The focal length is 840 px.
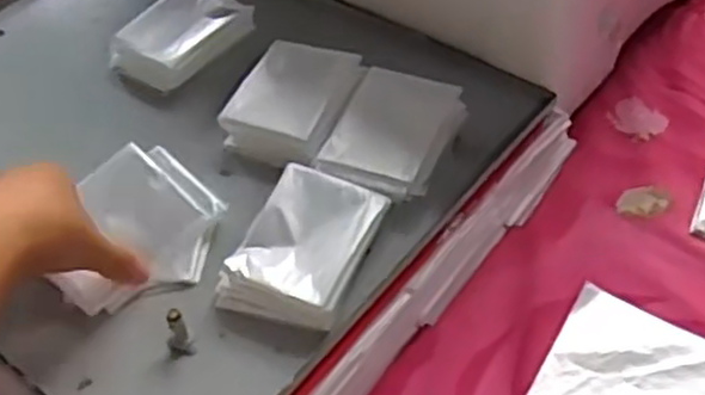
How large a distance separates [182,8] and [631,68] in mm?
336

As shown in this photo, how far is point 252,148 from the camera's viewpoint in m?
0.545

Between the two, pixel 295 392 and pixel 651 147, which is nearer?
pixel 295 392

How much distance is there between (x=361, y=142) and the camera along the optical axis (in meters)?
0.522

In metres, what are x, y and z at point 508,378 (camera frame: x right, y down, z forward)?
(0.086, 0.100, 0.467)

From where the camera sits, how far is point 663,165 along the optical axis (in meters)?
0.553

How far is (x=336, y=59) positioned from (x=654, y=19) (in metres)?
0.268

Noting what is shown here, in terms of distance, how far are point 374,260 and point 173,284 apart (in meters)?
0.116

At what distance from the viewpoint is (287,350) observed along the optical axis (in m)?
0.462

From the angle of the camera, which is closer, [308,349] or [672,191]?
[308,349]

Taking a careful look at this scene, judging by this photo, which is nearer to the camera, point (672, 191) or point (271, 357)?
point (271, 357)

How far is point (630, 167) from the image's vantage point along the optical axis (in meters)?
0.557

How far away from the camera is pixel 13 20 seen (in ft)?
2.265

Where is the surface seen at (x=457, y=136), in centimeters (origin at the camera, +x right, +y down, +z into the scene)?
(6.7, -3.9, 53.8)

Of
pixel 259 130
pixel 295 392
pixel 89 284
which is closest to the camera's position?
pixel 295 392

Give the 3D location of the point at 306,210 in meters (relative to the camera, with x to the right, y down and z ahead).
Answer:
(-0.026, 0.007, 0.489)

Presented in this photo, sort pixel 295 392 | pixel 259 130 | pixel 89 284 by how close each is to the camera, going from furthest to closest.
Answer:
1. pixel 259 130
2. pixel 89 284
3. pixel 295 392

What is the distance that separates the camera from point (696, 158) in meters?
0.553

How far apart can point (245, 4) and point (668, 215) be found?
33.5 cm

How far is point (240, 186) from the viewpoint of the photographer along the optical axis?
544 mm

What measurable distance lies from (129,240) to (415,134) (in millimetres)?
179

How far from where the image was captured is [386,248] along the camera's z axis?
0.484 m

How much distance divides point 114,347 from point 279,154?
5.78 inches
